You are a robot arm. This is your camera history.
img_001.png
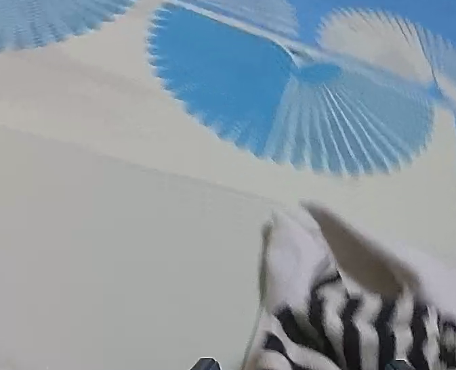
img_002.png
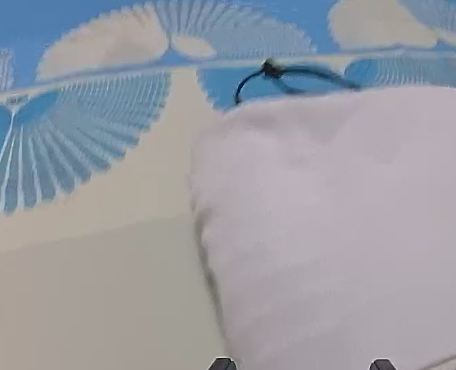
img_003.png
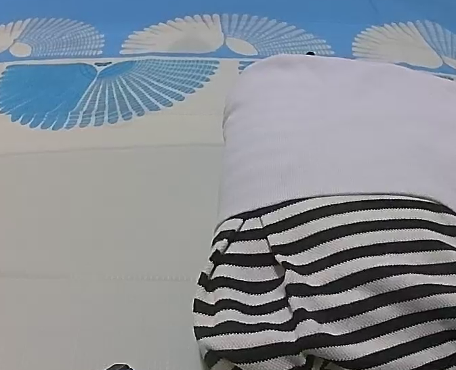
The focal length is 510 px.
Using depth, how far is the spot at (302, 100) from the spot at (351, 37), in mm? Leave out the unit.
348
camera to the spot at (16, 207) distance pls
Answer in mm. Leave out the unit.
414
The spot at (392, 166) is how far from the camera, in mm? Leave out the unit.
328
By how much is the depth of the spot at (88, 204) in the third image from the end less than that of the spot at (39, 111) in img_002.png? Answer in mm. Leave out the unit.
114
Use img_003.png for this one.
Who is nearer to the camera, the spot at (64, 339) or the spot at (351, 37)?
spot at (64, 339)
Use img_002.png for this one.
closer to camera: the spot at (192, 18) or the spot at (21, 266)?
spot at (21, 266)
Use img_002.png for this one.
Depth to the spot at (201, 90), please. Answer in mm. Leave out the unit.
434
